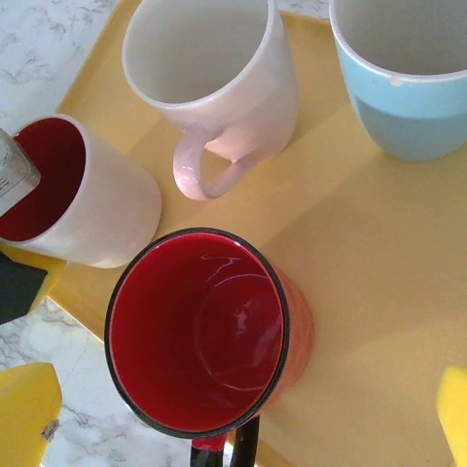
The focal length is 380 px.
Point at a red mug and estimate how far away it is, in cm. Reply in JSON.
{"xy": [197, 332], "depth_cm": 24.5}
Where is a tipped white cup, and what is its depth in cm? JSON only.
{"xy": [100, 209], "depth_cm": 22.0}
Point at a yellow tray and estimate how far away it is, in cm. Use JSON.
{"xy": [391, 253], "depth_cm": 22.5}
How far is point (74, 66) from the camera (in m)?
0.362
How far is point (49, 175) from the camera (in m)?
0.250
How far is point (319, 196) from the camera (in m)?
0.248
